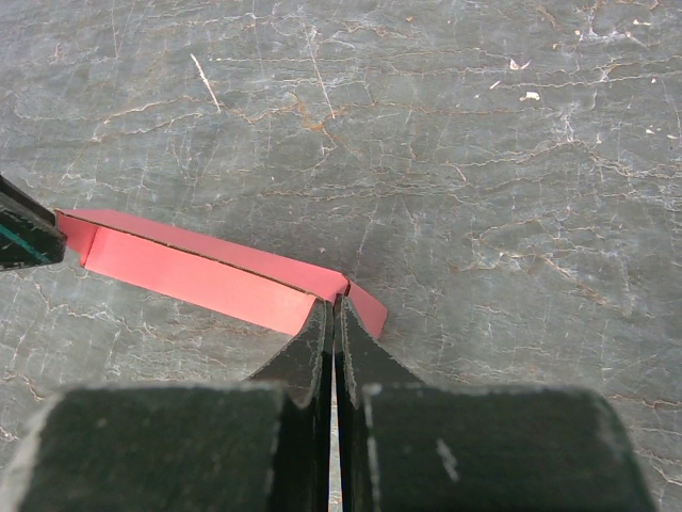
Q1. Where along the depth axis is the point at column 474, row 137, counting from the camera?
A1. approximately 24.8 centimetres

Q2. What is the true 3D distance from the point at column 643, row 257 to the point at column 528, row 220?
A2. approximately 5.7 centimetres

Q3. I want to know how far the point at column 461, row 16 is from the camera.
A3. approximately 27.7 centimetres

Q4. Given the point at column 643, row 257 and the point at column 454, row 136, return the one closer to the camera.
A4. the point at column 643, row 257

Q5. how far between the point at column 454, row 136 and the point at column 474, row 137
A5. approximately 1.2 centimetres

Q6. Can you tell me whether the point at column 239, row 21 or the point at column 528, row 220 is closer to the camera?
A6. the point at column 528, row 220

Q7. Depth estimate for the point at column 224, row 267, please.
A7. approximately 15.8 centimetres

